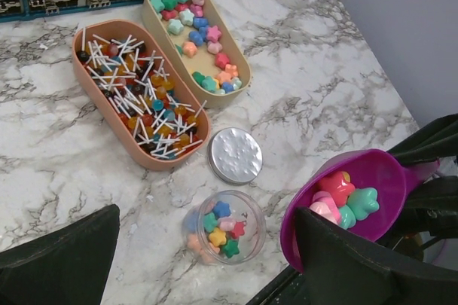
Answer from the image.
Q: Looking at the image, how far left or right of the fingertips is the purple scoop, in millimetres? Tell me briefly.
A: 112mm right, roughly.
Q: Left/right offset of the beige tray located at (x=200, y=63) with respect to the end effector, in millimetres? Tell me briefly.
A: 21mm left, more or less.
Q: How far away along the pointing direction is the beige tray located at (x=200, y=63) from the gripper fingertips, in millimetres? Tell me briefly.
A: Approximately 331mm.
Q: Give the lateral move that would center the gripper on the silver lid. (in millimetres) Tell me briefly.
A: Approximately 28mm right.
